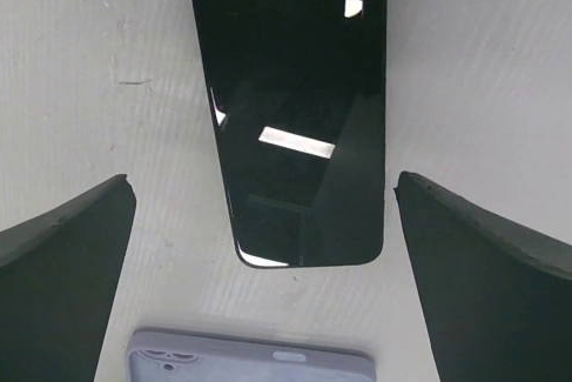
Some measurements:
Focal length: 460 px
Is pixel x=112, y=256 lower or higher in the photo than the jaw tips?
Lower.
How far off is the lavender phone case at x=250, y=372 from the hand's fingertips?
18.7 centimeters.
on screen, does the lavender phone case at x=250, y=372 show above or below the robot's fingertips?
Below.
